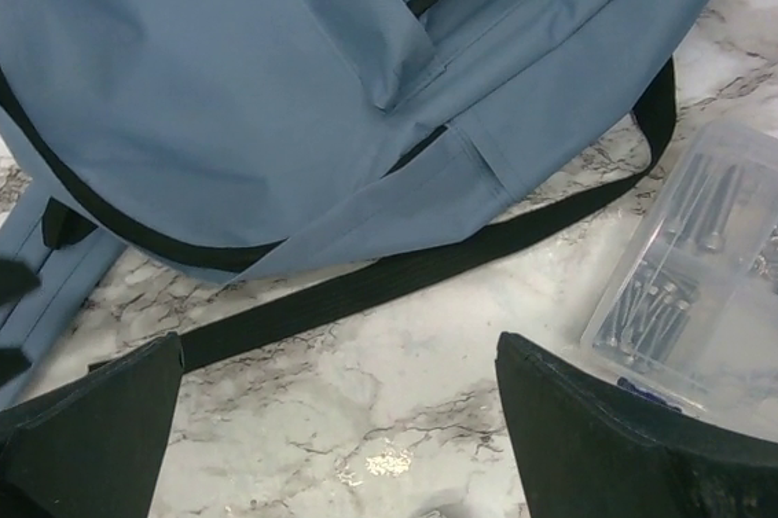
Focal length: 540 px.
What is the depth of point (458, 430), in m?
0.320
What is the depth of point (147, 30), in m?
0.320
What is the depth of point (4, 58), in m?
0.272
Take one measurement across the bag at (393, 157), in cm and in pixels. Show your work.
Actual span ~ 34.1 cm
Opposite edges: (15, 157), (659, 157)
Apparent span = 659 - 15 = 644 px
